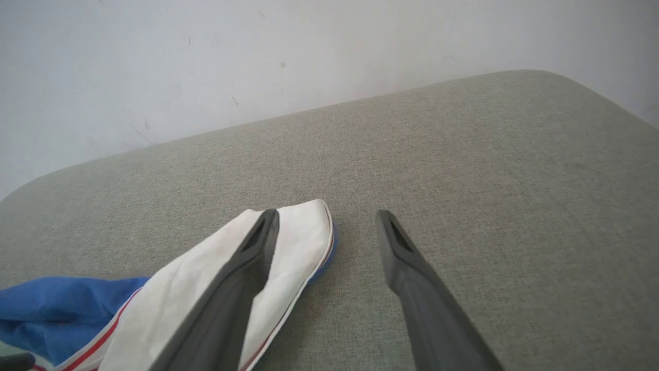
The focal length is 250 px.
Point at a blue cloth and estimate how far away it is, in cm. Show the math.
Position in the image: (58, 309)
Opposite edges: (74, 277), (74, 352)
Size in the image = 352 - 277 = 75 px
True size: about 5.2 cm
Distance = focal length * true size / size in the image = 250 * 5.2 / 75 = 17.3 cm
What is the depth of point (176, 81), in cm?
50.4
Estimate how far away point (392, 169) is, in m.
0.249
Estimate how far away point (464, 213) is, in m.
0.198
